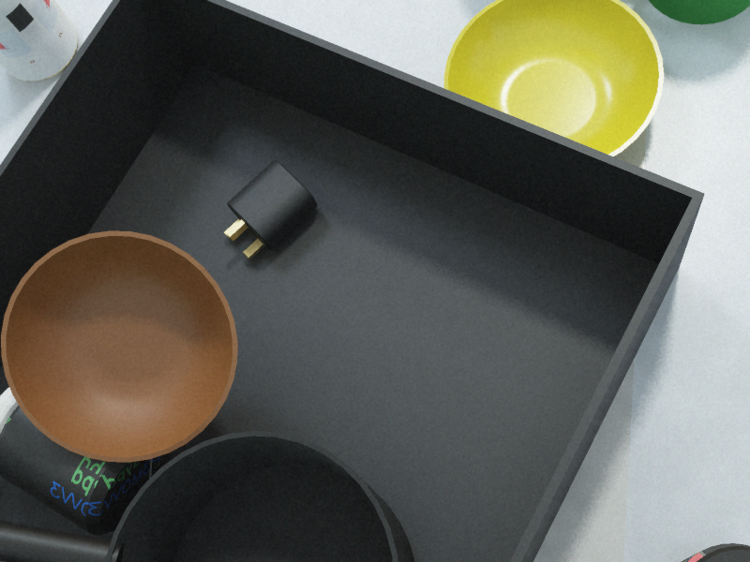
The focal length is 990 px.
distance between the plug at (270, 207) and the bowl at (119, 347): 0.141m
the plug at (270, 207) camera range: 0.686m
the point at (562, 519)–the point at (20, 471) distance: 0.341m
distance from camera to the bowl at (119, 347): 0.630m
